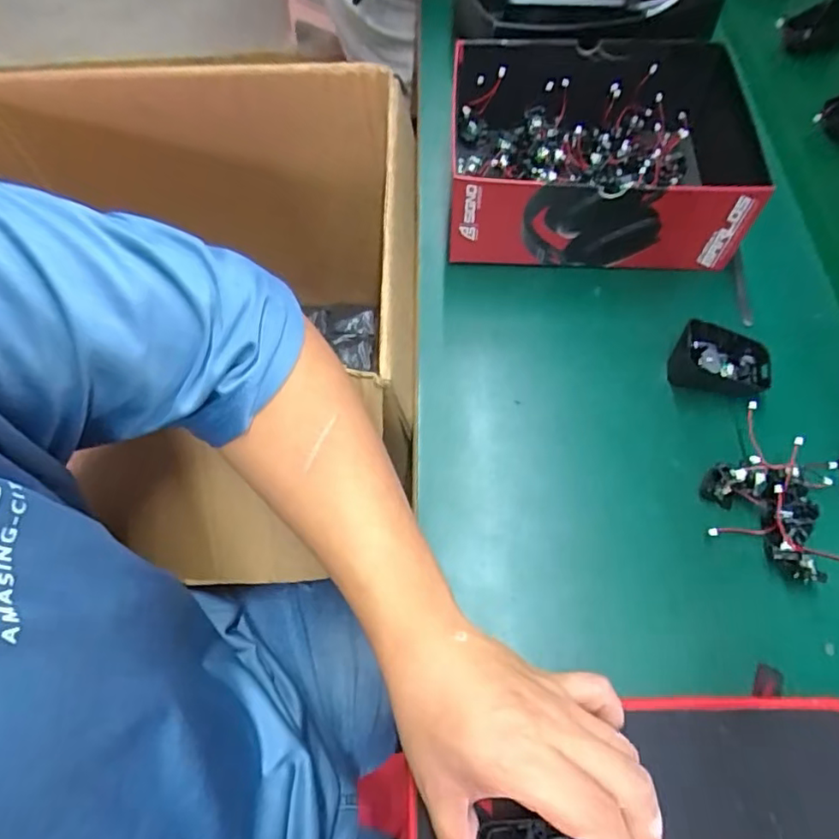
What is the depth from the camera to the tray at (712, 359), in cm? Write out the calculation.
Opposite edges: (667, 360), (771, 378)
Physical size parallel to the image plane ≈ 7.9 cm
Apparent size = √((771 - 667)² + (378 - 360)²) = 106 px
Focal length ≈ 580 px
Depth = focal length · physical size / apparent size = 580 · 7.9 / 106 = 43.2 cm
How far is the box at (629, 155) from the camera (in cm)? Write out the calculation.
Opposite edges: (450, 183), (772, 185)
Physical size parallel to the image plane ≈ 28.2 cm
Apparent size = √((772 - 450)² + (185 - 183)²) = 322 px
Depth = focal length · physical size / apparent size = 580 · 28.2 / 322 = 50.8 cm
